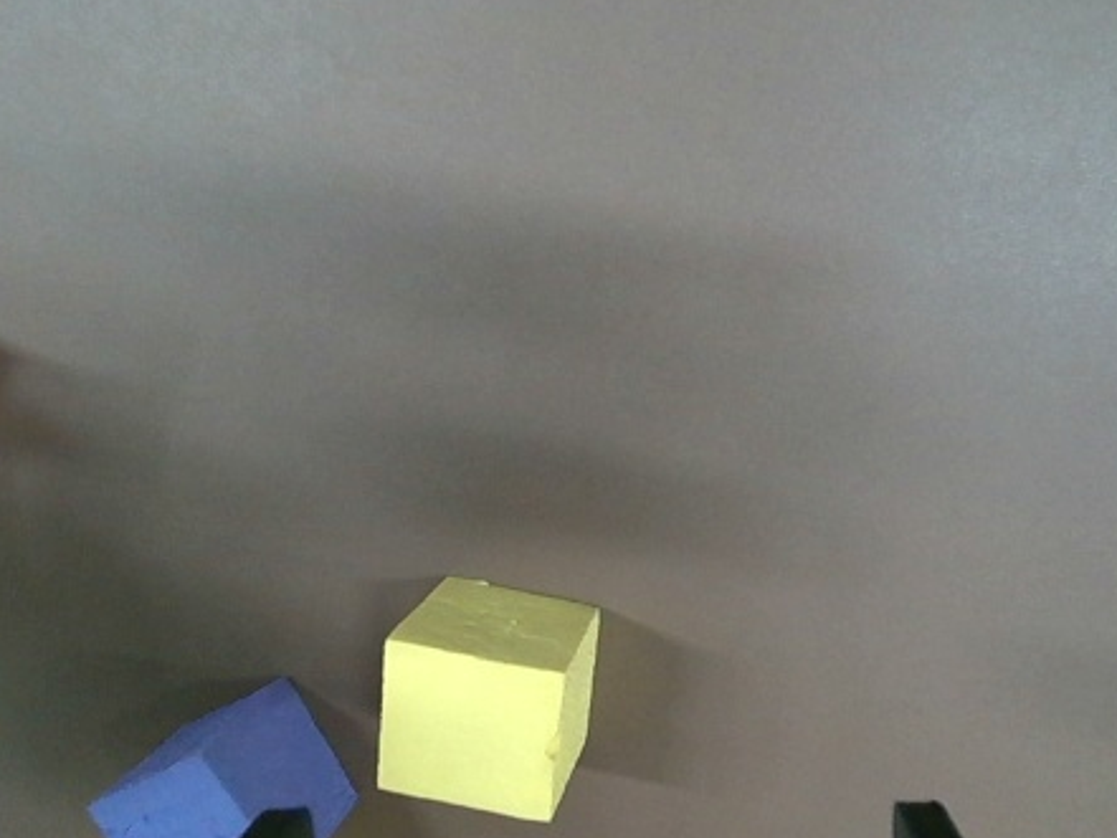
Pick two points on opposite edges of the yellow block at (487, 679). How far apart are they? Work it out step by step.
Actual size ≈ 7.9 cm
Opposite edges: (462, 805), (506, 589)
Apparent size = sqrt((506 - 462)^2 + (805 - 589)^2) = 220 px
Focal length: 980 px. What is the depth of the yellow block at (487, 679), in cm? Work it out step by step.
Distance = focal length * actual size / apparent size = 980 * 7.9 / 220 = 35.2 cm
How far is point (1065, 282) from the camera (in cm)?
32.5
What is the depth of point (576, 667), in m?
0.34
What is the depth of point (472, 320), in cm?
35.8
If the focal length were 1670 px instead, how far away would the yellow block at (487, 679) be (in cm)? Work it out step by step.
Distance = focal length * actual size / apparent size = 1670 * 7.9 / 220 = 60.0 cm
